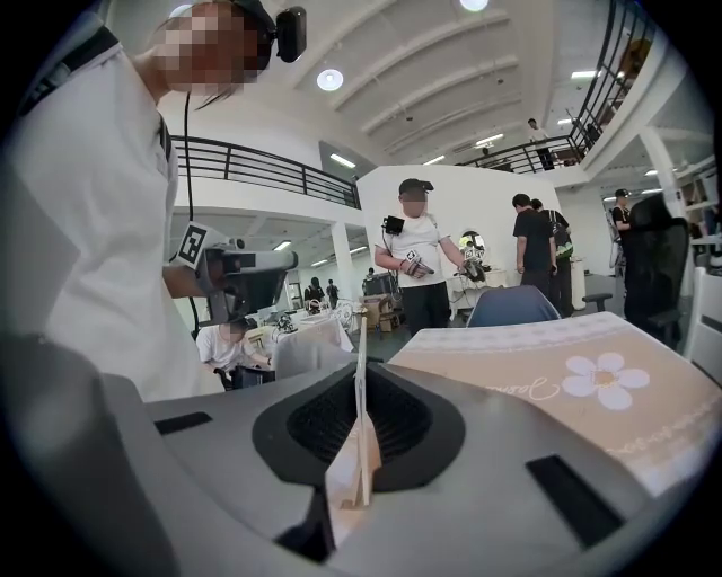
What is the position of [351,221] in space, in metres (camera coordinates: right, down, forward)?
(-0.320, -1.460, 3.851)

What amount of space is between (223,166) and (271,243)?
8.388 feet

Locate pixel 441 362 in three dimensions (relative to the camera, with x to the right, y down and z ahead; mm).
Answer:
(194, 199, 389)

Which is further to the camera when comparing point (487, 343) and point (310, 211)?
point (310, 211)

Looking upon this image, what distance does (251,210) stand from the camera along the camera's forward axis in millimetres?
2234

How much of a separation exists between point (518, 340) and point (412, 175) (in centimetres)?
380.3

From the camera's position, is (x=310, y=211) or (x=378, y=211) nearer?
(x=310, y=211)

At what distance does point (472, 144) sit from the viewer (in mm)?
5056

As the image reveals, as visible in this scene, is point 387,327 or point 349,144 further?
point 349,144

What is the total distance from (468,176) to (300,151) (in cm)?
358.7

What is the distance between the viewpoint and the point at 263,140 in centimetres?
250.5

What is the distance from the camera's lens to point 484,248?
100.71 inches

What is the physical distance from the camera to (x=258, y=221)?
9.141 ft

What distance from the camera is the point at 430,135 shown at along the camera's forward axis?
5125 mm

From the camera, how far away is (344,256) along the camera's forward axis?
3526 mm

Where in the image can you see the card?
(360,349)

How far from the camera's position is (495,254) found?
2.444 metres

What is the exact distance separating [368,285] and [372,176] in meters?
2.744
